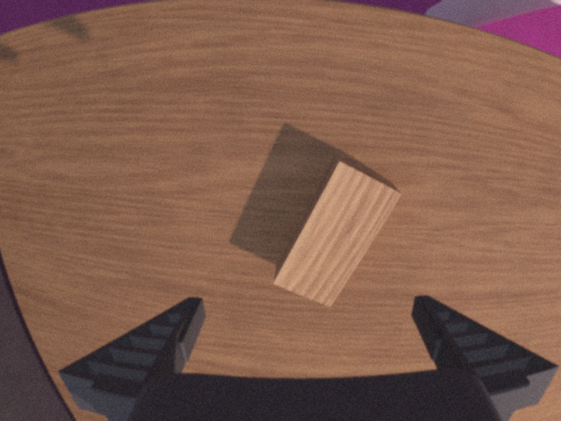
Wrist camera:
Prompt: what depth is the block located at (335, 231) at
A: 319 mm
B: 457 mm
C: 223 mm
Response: C

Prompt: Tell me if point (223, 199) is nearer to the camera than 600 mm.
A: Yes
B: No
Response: A

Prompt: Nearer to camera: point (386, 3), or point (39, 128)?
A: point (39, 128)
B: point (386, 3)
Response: A

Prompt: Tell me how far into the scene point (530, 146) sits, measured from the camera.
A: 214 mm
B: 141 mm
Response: A

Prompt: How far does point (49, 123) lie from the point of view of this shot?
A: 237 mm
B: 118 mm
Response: A

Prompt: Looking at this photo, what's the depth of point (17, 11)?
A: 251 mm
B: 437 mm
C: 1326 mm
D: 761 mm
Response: D

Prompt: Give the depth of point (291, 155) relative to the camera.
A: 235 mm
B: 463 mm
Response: A

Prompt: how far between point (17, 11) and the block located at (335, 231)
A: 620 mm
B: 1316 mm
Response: B

